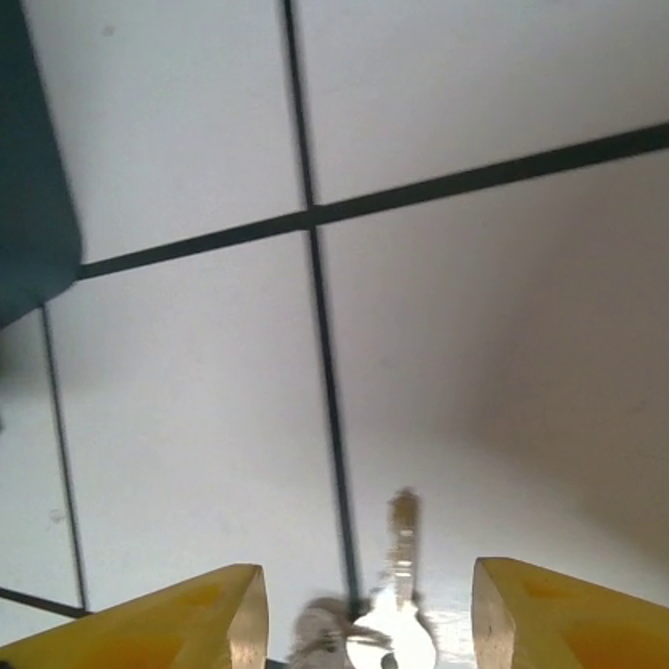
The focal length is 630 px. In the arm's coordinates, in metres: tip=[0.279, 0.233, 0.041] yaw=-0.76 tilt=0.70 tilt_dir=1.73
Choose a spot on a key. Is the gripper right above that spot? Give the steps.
Key: at (396, 620)
Spot straight below the gripper: (455, 537)
Gap right in the picture ≈ -0.013 m
Gap up in the picture ≈ -0.019 m
Picture right, in the arm's axes = (cos(yaw), sin(yaw)) = (cos(-0.76), sin(-0.76)) = (0.725, -0.689)
Picture up, in the arm's axes = (-sin(yaw), cos(yaw)) = (0.689, 0.725)
Move = gap right × picture right + gap up × picture up = -0.013 × (0.725, -0.689) + (-0.019) × (0.689, 0.725) = (-0.023, -0.005) m
Target = tip + move = (0.279, 0.233) + (-0.023, -0.005) = (0.256, 0.228) m
Distance to move = √((-0.023)² + (-0.005)²) = 0.024 m
Lined up (within 0.02 m)? 0.024 ≥ 0.02, so no
